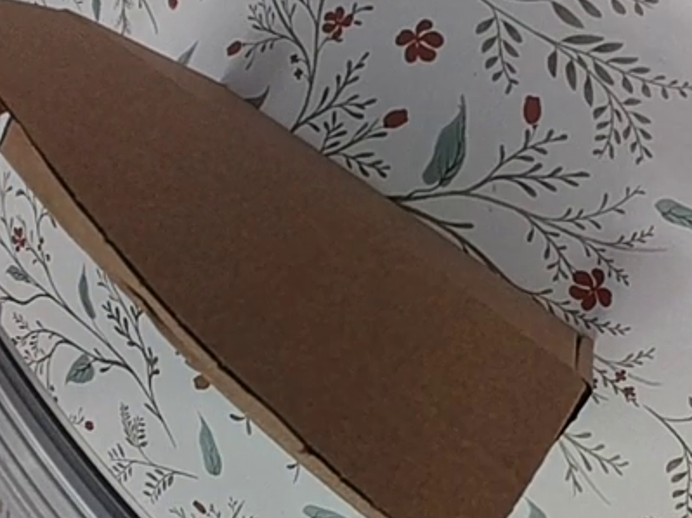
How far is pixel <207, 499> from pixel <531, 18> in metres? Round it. 0.26 m
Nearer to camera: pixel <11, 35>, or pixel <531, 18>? pixel <11, 35>
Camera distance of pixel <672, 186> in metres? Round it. 0.17 m
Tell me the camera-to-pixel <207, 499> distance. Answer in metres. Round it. 0.27 m
